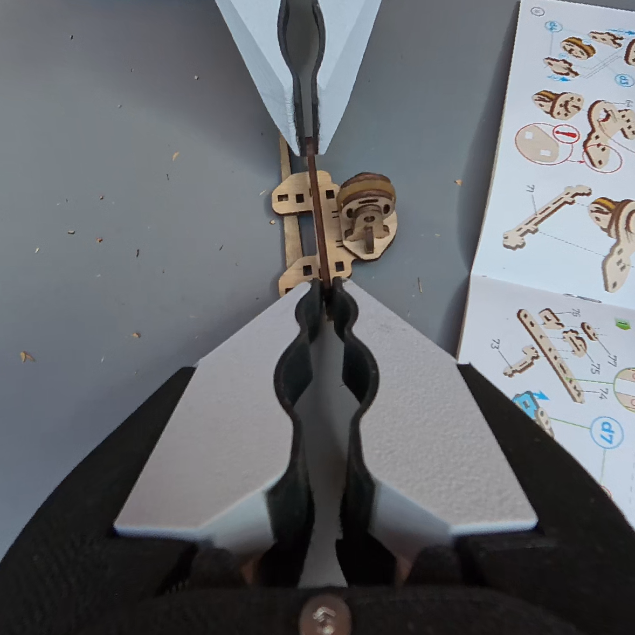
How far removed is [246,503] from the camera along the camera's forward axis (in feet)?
0.22

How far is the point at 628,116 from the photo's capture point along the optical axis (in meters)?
0.17

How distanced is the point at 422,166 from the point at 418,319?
0.226 ft

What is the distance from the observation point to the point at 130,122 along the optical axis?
204 mm

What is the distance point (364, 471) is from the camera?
72 millimetres

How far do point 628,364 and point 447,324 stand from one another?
0.200 feet

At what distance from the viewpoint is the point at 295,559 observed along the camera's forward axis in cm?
13.8

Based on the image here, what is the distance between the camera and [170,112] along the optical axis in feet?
0.67

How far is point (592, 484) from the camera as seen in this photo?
0.224ft

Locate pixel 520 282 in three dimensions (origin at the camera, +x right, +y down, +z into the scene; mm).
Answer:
(78, -13, 162)

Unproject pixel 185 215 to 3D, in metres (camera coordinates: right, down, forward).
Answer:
(-0.055, -0.043, 0.185)

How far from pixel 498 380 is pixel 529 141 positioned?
0.322 feet

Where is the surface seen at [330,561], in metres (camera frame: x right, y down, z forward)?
(0.005, 0.078, 0.138)

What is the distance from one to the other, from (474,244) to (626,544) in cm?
12.7

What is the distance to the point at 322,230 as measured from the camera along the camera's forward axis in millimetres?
164

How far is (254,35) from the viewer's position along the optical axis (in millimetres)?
145
